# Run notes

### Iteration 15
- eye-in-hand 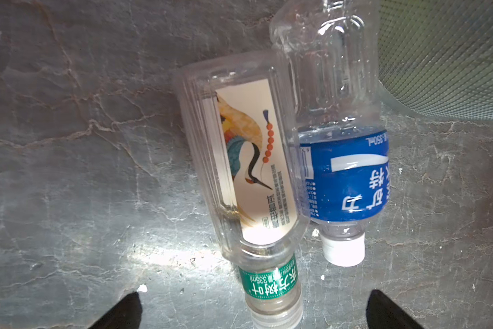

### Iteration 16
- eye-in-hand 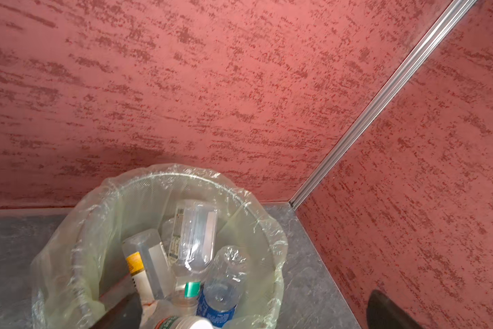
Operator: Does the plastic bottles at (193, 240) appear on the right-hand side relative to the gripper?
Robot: Nope
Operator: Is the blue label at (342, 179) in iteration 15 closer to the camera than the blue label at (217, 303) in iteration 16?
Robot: Yep
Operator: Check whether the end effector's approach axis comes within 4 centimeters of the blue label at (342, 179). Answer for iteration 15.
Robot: Nope
